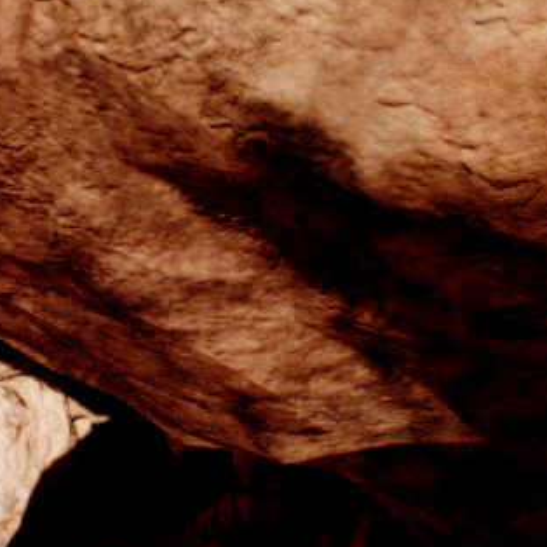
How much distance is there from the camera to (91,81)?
2257 mm

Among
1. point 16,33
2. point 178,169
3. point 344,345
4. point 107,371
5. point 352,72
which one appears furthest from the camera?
point 107,371

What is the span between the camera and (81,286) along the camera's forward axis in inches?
134

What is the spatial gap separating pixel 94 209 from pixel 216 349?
1.30 meters

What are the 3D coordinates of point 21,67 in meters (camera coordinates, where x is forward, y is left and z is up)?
(2.24, 1.04, 0.85)

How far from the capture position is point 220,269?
10.2 feet

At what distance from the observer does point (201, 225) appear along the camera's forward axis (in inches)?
114

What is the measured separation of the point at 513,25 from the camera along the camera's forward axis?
1745 mm

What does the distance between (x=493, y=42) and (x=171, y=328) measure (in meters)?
2.48

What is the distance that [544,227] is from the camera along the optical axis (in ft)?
6.59

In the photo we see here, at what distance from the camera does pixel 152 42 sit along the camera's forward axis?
2068 millimetres

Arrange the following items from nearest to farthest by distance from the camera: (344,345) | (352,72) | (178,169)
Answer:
1. (352,72)
2. (178,169)
3. (344,345)

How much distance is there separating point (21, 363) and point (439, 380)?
12.8 metres

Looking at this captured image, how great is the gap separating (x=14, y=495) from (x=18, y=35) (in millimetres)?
12801

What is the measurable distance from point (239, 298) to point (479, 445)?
8.87ft

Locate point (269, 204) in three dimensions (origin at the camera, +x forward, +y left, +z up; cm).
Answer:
(265, 3, 32)

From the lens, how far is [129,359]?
171 inches

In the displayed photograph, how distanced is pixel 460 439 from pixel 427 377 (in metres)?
1.23

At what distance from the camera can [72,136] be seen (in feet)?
8.31

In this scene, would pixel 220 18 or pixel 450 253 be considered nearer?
pixel 220 18

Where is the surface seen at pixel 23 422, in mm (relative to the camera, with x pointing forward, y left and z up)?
(12745, 5931, -3526)

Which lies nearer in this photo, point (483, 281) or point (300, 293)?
point (483, 281)

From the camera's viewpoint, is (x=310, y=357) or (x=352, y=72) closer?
(x=352, y=72)
